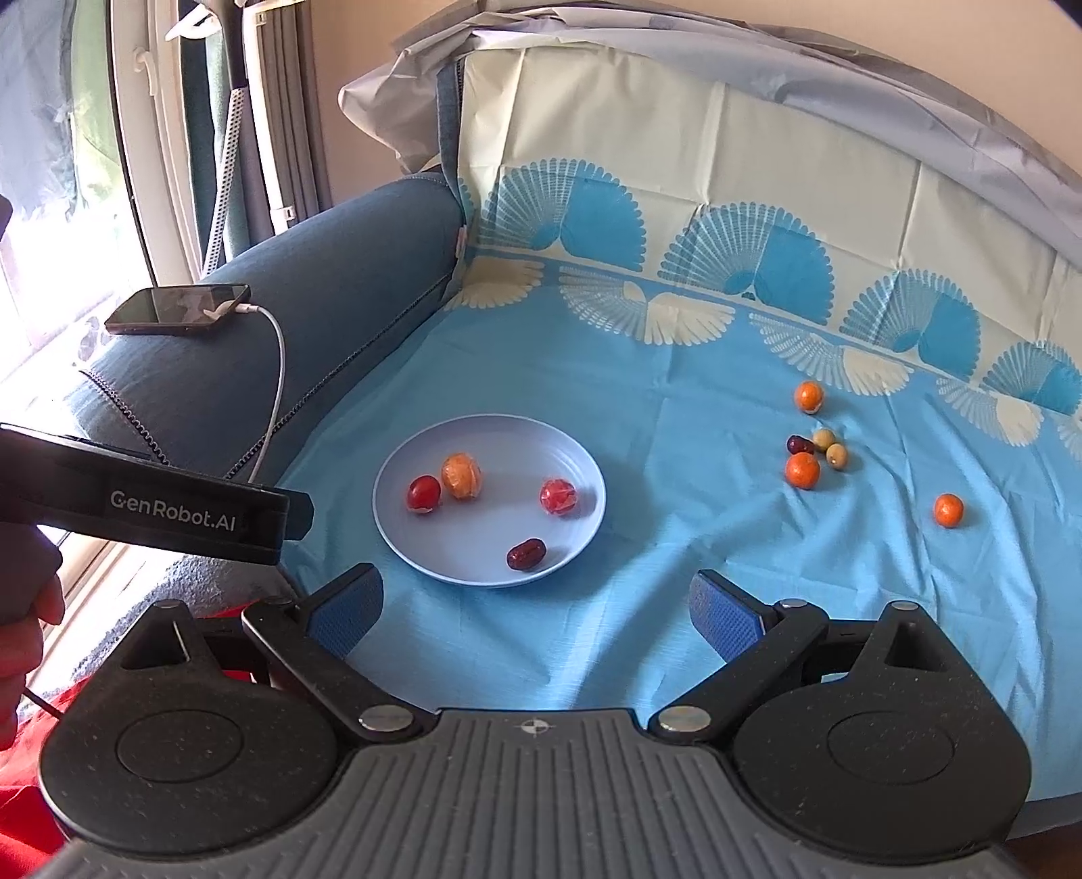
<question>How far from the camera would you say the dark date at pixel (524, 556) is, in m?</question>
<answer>0.383</answer>
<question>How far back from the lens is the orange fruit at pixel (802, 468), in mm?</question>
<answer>457</answer>
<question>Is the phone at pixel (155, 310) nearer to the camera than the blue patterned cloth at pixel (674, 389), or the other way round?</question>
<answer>phone</answer>
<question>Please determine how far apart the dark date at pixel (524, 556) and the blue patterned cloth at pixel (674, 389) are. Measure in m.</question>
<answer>0.303</answer>
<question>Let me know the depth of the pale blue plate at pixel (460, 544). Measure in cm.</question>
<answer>40.5</answer>
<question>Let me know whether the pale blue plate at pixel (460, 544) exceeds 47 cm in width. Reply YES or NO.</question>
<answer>NO</answer>
